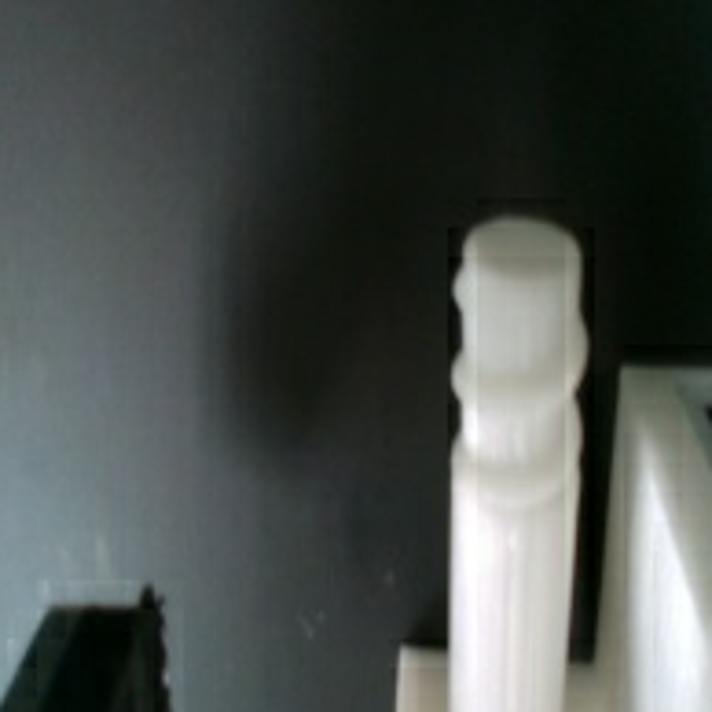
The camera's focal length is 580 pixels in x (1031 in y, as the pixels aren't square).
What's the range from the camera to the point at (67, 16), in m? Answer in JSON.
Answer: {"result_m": 0.079}
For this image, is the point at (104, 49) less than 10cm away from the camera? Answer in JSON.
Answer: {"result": true}
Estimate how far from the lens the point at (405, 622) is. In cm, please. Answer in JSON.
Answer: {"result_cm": 9.6}
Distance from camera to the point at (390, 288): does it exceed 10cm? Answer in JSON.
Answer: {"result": false}
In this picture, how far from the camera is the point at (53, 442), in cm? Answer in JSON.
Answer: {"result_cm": 9.7}
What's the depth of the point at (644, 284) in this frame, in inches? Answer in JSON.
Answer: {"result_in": 3.1}
